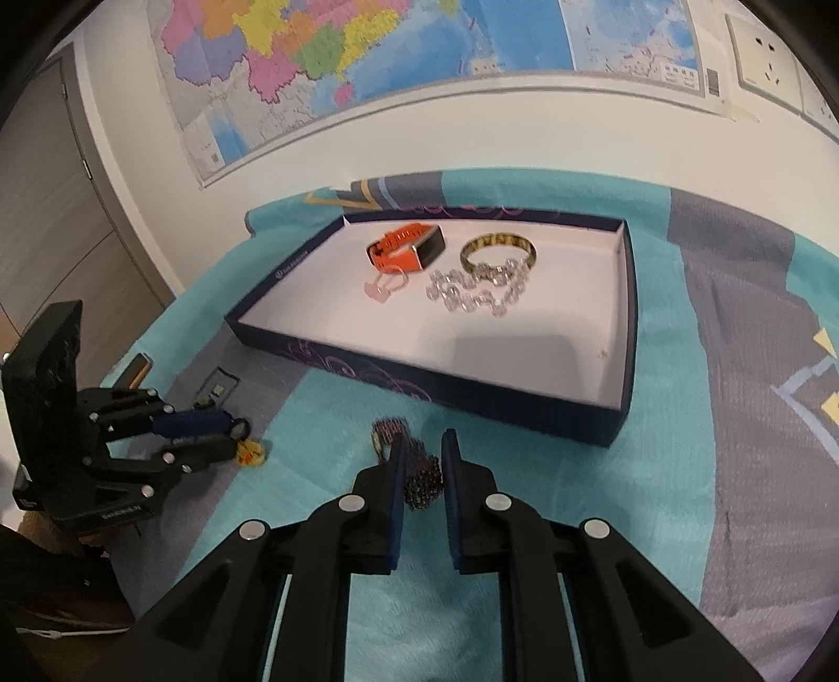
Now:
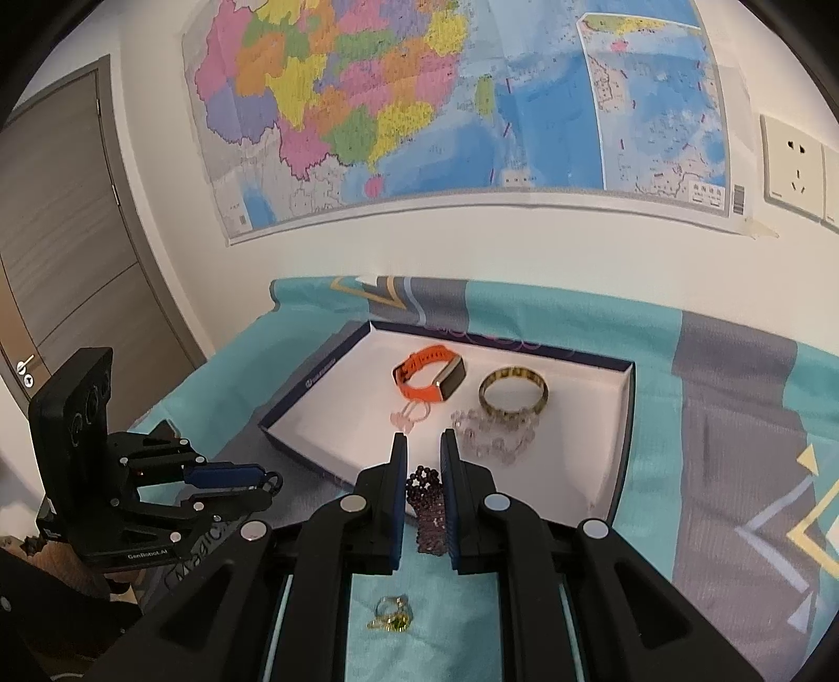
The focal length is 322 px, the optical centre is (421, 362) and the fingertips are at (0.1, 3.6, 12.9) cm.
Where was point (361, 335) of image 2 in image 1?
[334, 229]
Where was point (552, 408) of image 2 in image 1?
[542, 265]
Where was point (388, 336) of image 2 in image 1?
[363, 227]
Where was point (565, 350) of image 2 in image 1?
[550, 212]
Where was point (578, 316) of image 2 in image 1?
[560, 192]
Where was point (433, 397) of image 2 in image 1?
[411, 265]
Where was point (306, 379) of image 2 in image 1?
[276, 271]
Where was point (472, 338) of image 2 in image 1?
[449, 211]
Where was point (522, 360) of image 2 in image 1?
[504, 227]
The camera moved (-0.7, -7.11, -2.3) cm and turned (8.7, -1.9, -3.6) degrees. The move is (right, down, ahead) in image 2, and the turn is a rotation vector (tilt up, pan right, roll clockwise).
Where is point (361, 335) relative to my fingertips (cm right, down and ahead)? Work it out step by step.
Match in image 1: (334, 229)
Lens distortion: too large to triangulate
Estimated depth ≈ 37.9 cm
Right of the camera = (x - centre x) × depth / focal length = (361 - 421) × 37.9 / 322 = -7.1 cm
Down from the camera = (y - centre y) × depth / focal length = (335 - 362) × 37.9 / 322 = -3.2 cm
Offset = (right, down, depth) - fingertips = (-7.1, -3.2, 37.9) - (0.1, 3.6, 12.9) = (-7.2, -6.8, 25.0) cm
If I closed now, would that point be between the fingertips? no
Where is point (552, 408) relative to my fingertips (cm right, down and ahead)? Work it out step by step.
Match in image 1: (542, 265)
Lens distortion: too large to triangulate
Estimated depth ≈ 25.5 cm
Right of the camera ≈ 11.1 cm
Down from the camera ≈ 3.9 cm
Offset = (right, down, depth) - fingertips = (11.1, 3.9, 25.5) - (0.1, 3.6, 12.9) = (11.0, 0.3, 12.6) cm
If I closed now, would that point be between the fingertips? no
